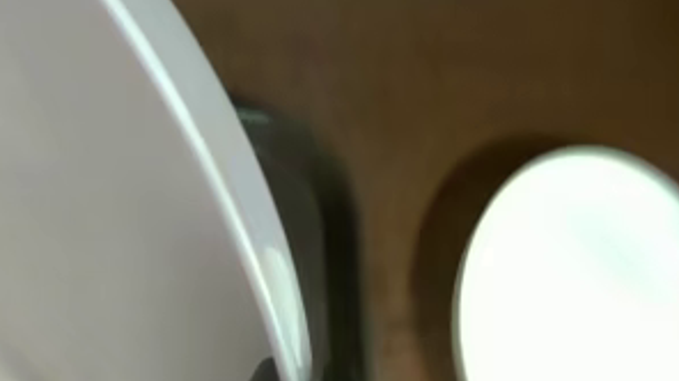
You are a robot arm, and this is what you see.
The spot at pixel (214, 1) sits 35.4 centimetres from the camera.
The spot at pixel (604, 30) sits 46.3 centimetres from the camera.
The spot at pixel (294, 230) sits 34.0 centimetres from the camera.
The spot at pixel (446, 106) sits 39.6 centimetres from the camera.
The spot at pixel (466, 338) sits 36.1 centimetres from the camera.
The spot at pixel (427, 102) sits 39.1 centimetres from the camera.
